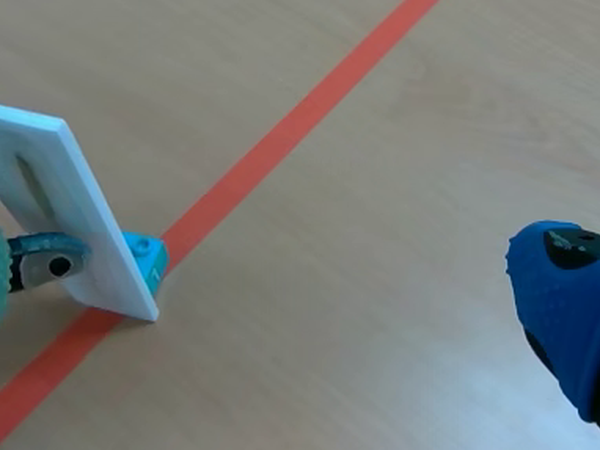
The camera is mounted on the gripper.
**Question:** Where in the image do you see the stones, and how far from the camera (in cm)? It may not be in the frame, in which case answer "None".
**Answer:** None

**Question:** Need to know if the point at <24, 358> is further from the camera than the card. Answer yes or no. It may not be in the frame, in which case answer "None".
**Answer:** Yes.

